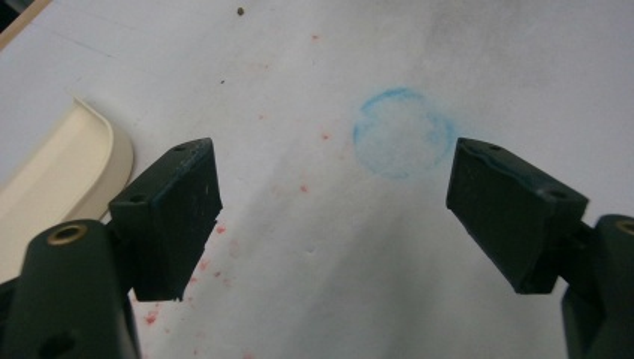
The point at 112,84 is how far from the camera? A rough figure will do.

Approximately 24cm

Out of the point at 172,267 and the point at 120,177, which is closer in?

The point at 172,267

I want to know how far the point at 507,219 is from the camera. A rough figure will do.

Approximately 8cm

Hey, which is nearer the camera, the point at 204,344 or the point at 27,256?

The point at 27,256

From this vantage point, how far off is the point at 292,94? A rough figure will do.

Approximately 18cm

